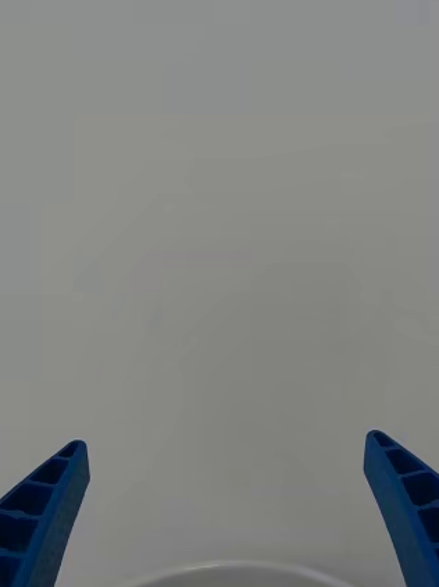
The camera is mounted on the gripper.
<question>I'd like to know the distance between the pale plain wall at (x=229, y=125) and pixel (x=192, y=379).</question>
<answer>17.0 centimetres</answer>
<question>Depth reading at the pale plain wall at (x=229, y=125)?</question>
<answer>35.7 centimetres</answer>
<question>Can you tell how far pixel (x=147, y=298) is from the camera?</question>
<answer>37.7 centimetres</answer>
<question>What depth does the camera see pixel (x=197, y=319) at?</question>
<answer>36.9 centimetres</answer>
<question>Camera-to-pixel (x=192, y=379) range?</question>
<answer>37.0 centimetres</answer>
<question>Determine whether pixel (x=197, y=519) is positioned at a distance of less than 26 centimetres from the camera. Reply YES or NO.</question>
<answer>NO</answer>
